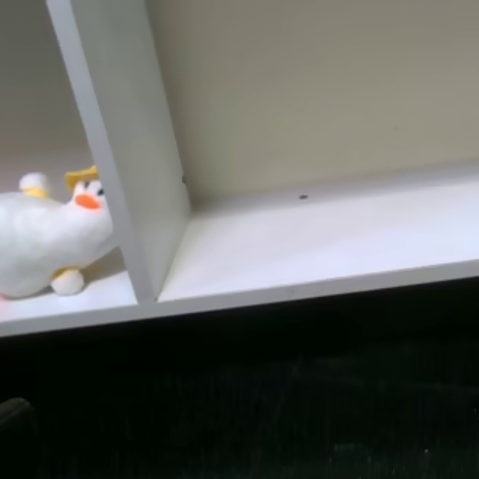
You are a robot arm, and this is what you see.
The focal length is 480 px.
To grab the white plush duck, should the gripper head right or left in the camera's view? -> left
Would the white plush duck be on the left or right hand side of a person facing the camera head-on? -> right
